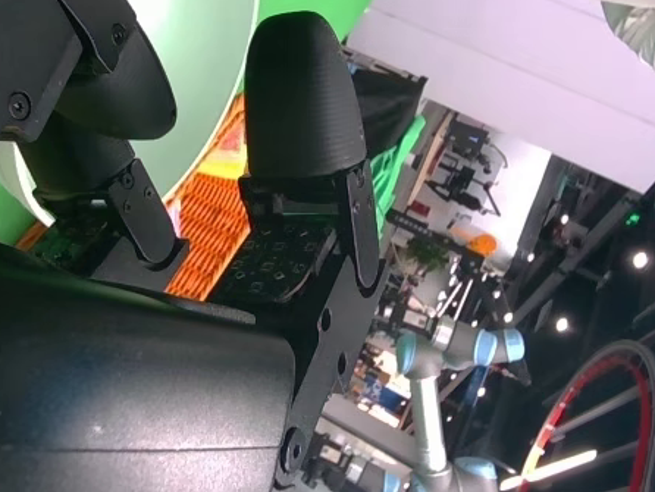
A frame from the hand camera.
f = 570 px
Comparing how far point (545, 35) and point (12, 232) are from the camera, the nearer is point (12, 232).
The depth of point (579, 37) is 2.33 m.
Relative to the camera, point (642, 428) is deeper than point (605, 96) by 1.67 m.
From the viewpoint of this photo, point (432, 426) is 1.59 m away.
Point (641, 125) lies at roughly 2.46 m from the camera.
